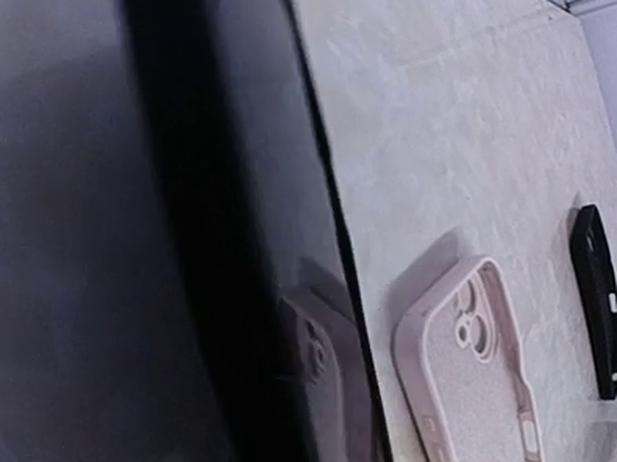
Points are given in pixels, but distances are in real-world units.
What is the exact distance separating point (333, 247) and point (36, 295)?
83 millimetres

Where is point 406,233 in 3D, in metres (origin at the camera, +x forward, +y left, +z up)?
(0.191, -0.034, -0.001)

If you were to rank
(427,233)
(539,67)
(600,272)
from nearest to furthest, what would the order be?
(427,233)
(539,67)
(600,272)

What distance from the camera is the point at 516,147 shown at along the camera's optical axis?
11.74 inches

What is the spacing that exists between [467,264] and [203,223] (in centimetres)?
15.0

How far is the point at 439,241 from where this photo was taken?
0.688ft

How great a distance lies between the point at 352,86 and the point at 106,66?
0.092 metres

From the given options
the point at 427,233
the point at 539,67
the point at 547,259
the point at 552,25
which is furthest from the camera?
the point at 552,25

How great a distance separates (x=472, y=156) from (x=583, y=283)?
181mm

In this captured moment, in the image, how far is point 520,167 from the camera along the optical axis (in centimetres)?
29.9

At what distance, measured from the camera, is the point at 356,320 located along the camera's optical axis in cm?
15.9

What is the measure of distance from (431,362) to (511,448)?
3.27 inches

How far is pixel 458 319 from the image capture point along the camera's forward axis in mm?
205

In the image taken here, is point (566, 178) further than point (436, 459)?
Yes

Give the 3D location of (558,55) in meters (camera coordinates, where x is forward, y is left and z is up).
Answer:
(0.446, -0.225, 0.159)

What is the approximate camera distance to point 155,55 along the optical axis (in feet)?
0.245

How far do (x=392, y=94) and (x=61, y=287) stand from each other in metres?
0.143

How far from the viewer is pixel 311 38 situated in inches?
6.59

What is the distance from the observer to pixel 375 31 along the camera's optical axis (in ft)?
0.653

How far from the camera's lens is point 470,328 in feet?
0.701

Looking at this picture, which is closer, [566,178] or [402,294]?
[402,294]

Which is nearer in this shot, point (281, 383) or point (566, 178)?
point (281, 383)

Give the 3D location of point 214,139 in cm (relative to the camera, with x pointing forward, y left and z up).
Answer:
(7.7, 1.3, 1.3)
